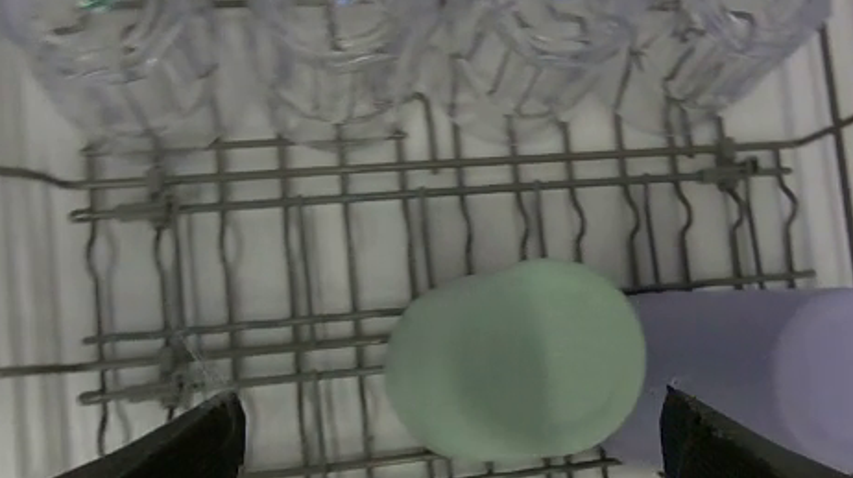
If the pale green cup were picked up and set down at the dish rack located at <67, 292>, it would have traveled across the image to the left.
Relative to the pale green cup, the dish rack located at <67, 292> in camera depth is farther.
Toward the pale green cup, the dish rack located at <67, 292> must move in the image in this vertical direction: down.
